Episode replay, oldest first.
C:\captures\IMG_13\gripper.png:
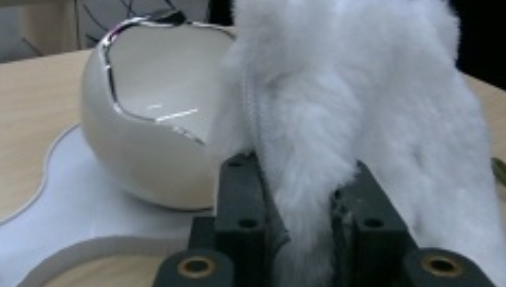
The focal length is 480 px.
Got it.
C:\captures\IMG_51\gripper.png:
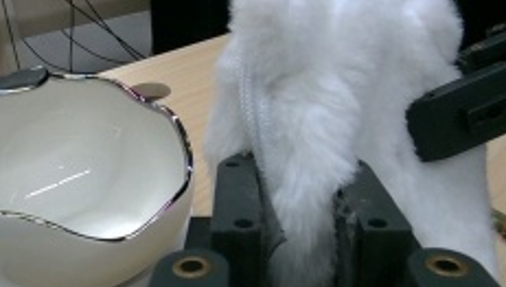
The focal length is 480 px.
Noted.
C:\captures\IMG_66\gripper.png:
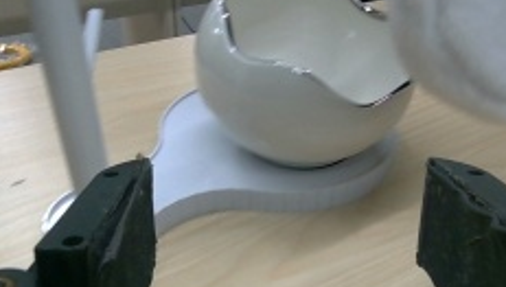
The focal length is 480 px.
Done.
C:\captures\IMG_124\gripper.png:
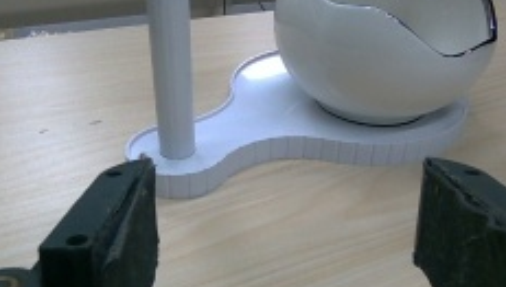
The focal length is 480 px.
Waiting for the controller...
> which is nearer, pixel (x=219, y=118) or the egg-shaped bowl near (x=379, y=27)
egg-shaped bowl near (x=379, y=27)
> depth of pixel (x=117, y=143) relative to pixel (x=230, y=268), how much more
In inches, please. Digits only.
3.5
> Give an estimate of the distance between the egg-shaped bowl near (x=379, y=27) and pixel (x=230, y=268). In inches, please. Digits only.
5.5
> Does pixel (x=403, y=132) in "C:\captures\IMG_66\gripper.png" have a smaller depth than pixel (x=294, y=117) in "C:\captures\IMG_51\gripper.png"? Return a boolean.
False
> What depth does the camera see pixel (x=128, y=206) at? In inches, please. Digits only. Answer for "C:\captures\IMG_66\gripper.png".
3.3
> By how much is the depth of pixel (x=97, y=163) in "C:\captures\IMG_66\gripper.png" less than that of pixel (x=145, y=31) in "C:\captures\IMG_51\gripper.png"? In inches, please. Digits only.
70.5
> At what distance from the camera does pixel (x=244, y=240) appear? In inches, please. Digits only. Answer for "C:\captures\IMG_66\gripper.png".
10.3
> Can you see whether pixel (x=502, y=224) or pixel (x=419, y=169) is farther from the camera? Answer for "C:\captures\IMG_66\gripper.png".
pixel (x=419, y=169)
